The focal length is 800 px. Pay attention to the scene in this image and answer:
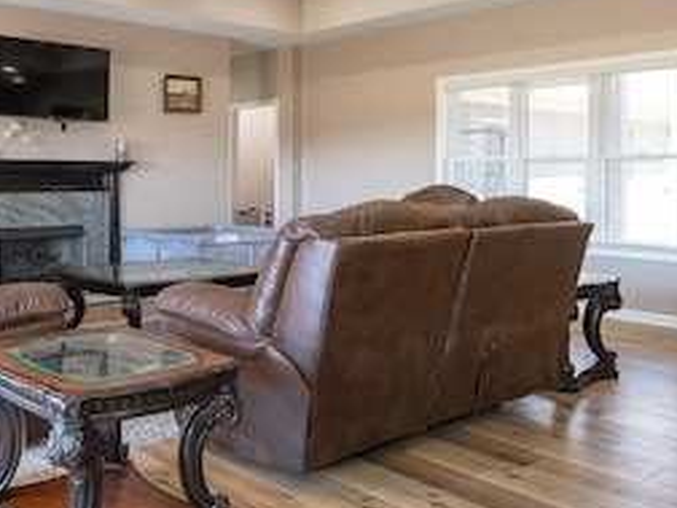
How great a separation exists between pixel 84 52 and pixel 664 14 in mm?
4715

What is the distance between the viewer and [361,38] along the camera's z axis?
8651 mm

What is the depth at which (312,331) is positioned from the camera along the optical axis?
2767mm

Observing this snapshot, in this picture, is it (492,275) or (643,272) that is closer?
(492,275)

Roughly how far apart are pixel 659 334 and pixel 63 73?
5290mm

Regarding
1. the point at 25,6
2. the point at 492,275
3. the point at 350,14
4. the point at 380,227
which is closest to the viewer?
the point at 380,227

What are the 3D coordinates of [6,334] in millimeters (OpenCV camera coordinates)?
(-1255, 304, 2829)

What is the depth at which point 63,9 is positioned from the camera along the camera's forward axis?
6.87 meters

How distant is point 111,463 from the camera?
2643 mm

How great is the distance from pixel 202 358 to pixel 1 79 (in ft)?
16.7

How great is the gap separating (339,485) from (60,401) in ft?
4.36

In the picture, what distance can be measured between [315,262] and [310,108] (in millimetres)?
6639

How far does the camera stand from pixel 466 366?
358cm

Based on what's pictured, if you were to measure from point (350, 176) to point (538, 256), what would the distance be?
16.9 feet

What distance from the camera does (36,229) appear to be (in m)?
6.75

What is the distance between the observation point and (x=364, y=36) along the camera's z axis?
861 cm

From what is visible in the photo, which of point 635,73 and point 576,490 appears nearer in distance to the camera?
point 576,490

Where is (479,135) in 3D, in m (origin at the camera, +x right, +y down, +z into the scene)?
(1.22, -1.09, 7.92)

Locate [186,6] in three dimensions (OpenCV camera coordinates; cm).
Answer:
(-143, -227, 728)

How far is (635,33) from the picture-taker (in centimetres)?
696

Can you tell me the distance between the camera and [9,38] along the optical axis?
6.49 metres

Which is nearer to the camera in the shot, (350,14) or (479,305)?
(479,305)

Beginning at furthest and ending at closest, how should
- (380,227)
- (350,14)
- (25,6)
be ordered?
(350,14) → (25,6) → (380,227)
